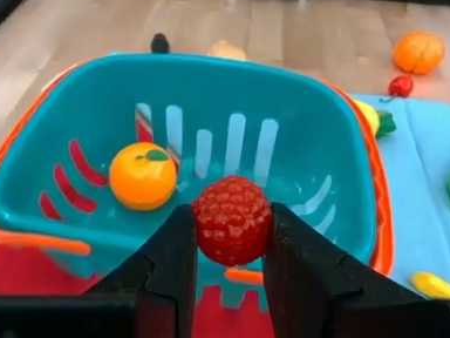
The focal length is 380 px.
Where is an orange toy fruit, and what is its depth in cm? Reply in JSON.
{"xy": [142, 174], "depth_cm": 28.2}
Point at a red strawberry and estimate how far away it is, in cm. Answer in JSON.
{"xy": [231, 208], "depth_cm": 9.7}
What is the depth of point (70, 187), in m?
0.30
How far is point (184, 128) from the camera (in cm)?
32.3
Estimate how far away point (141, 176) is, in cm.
28.1
